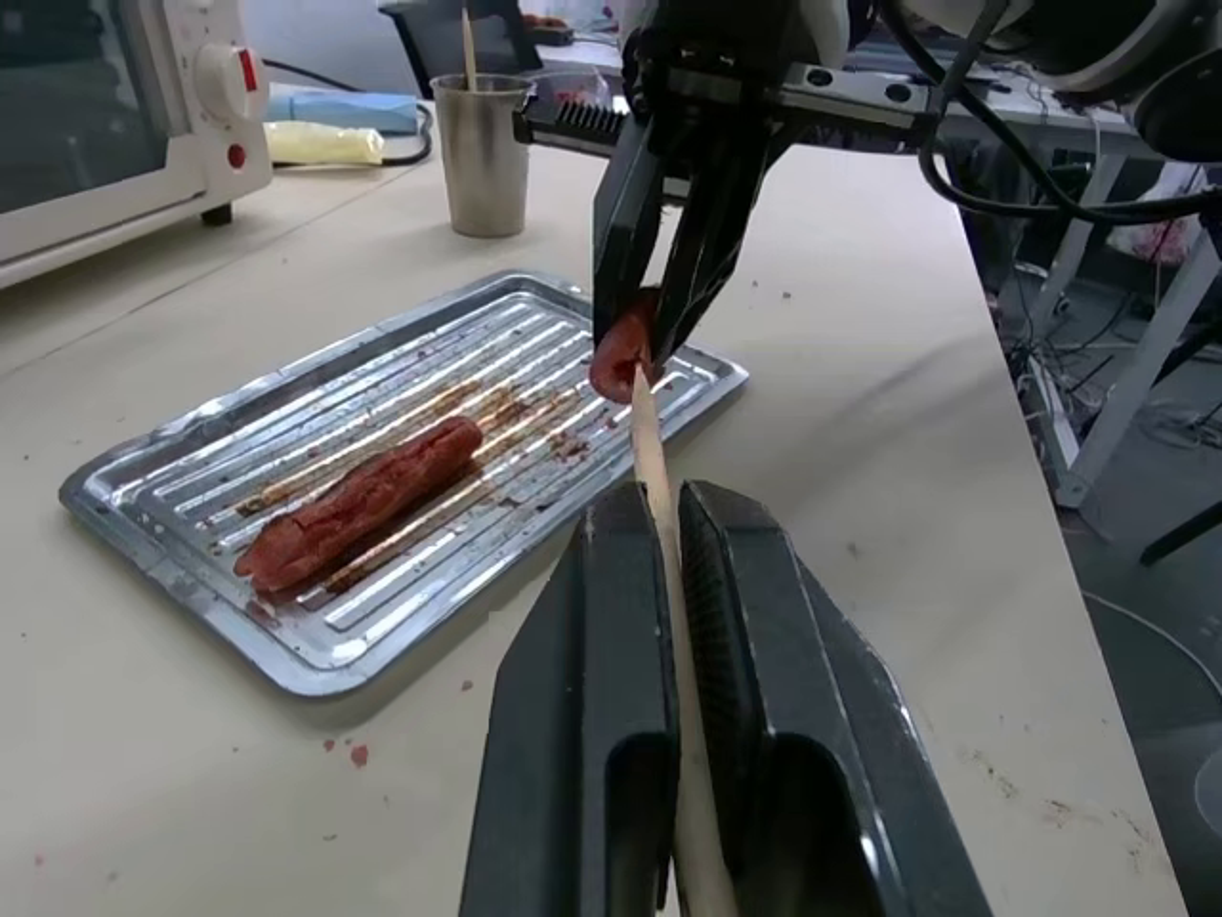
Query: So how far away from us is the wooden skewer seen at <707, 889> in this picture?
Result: 2.5 inches.
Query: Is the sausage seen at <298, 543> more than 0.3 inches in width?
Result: Yes.
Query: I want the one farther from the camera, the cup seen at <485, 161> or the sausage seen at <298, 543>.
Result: The cup.
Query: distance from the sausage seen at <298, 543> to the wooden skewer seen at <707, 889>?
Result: 7.0 inches.
